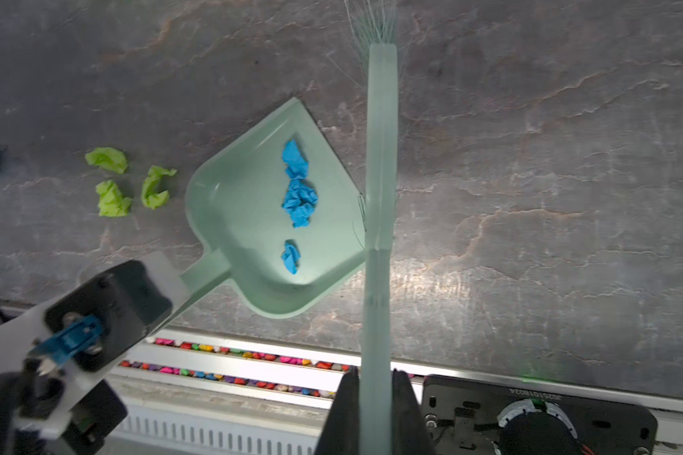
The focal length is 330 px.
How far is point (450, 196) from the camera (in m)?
0.279
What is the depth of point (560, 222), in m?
0.270
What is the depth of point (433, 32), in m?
0.262
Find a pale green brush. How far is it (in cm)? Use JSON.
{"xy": [371, 16], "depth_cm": 26.7}
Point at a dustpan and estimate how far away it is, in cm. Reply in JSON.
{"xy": [235, 192], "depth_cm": 30.5}
